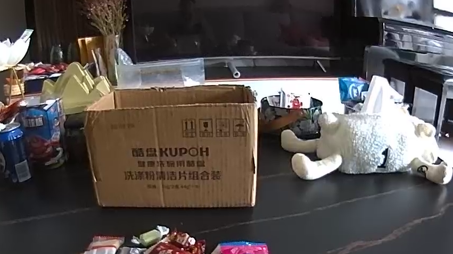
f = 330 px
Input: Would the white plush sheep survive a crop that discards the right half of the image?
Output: No.
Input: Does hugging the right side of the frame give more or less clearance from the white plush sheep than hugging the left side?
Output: Less.
